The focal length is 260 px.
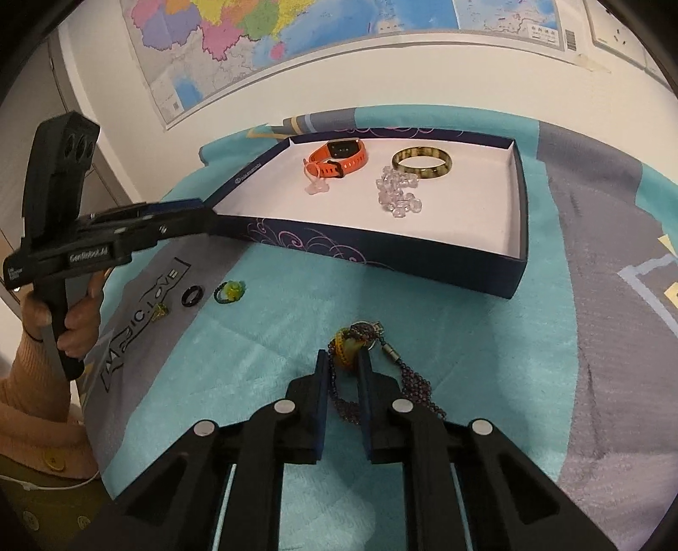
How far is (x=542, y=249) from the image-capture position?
5.48 inches

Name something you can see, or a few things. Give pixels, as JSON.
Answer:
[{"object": "purple bead necklace", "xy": [413, 384]}]

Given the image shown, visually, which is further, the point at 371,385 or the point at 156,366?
the point at 156,366

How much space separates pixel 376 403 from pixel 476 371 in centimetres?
6.0

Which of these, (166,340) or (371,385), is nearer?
(371,385)

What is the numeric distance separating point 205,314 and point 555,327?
236mm

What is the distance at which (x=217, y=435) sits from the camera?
0.06 metres

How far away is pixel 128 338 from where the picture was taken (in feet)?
0.62

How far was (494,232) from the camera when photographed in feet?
0.52

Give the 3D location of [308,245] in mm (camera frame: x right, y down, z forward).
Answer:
(-23, -34, 184)

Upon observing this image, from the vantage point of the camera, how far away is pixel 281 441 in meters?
0.07

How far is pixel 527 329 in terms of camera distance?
0.368 ft

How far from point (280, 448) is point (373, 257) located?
12.2 cm

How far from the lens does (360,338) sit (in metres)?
0.13

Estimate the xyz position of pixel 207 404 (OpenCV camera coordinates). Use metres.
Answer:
(-0.082, 0.068, 0.133)

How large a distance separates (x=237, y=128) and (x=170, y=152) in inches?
14.92

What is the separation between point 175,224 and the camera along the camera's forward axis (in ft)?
0.45

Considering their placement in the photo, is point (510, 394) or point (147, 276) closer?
point (510, 394)
